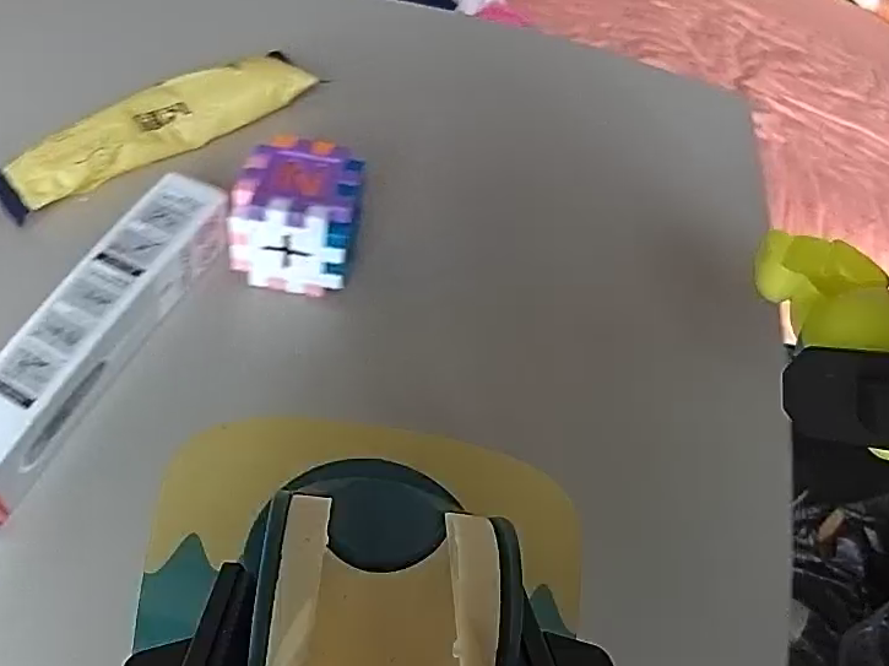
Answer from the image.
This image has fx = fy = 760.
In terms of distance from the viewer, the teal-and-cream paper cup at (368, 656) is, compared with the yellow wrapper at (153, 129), closer.
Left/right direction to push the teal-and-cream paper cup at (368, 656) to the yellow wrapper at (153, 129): left.
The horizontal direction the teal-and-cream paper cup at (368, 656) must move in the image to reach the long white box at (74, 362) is left.
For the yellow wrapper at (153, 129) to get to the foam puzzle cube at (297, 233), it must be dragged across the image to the right.
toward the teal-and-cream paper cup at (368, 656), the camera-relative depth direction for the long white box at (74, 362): closer
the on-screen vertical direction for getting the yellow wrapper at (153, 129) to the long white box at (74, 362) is down
